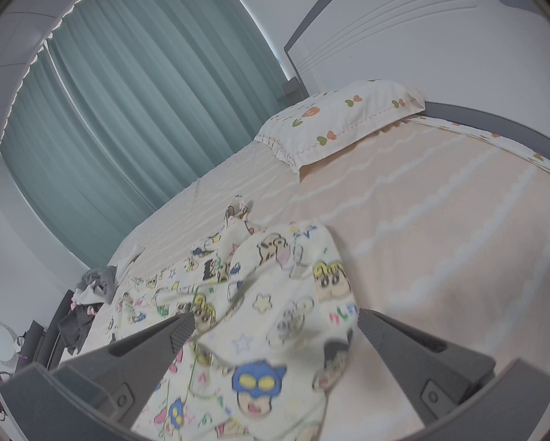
[request] Could you estimate how far the surface at (283, 316) is from the camera? A rough figure will do.
[reply] Maybe 6 inches.
[request] Could you estimate how far the surface at (122, 150) is from the camera? A rough figure will do.
[reply] Maybe 46 inches.
[request] Could you estimate how far the surface at (160, 264) is from the camera? A rough figure will do.
[reply] Maybe 17 inches.
[request] Could you estimate how far the surface at (227, 300) is from the camera? A rough figure will do.
[reply] Maybe 8 inches.
[request] Could you estimate how far the surface at (340, 164) is from the camera? A rough figure will do.
[reply] Maybe 13 inches.
